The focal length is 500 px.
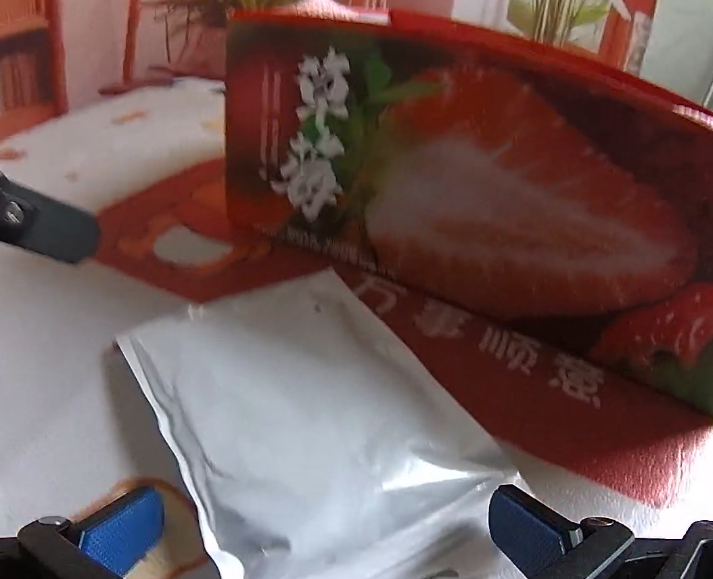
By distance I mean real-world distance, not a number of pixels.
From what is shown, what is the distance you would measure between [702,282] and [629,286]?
3.7 centimetres

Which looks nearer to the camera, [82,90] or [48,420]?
[48,420]

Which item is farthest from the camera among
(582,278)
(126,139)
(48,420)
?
(126,139)

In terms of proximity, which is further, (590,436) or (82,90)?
(82,90)

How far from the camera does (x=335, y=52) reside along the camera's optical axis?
0.226 meters

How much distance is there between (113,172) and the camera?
37.7 centimetres

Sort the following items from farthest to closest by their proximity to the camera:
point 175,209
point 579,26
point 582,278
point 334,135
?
point 579,26
point 175,209
point 334,135
point 582,278

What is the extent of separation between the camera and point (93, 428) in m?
0.173

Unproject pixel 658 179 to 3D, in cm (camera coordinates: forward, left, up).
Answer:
(18.5, -12.8, 5.1)

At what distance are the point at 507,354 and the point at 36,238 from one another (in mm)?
206

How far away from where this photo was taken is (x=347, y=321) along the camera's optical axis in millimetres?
227

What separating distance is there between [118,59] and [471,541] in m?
0.943

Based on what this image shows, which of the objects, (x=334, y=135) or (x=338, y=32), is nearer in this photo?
(x=338, y=32)

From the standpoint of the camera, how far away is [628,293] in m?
0.215

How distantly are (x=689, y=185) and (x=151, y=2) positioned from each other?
873 mm

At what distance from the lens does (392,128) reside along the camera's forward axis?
23.2cm

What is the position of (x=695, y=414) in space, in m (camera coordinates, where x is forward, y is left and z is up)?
(0.218, -0.181, -0.058)

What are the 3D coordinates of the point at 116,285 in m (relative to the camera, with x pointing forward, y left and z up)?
(0.250, 0.127, 0.006)

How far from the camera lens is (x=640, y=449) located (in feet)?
0.642

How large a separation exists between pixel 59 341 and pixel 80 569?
0.178m

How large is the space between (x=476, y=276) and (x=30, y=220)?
19.8 cm

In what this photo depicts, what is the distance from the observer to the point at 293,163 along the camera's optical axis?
0.267m

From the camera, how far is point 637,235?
201 millimetres
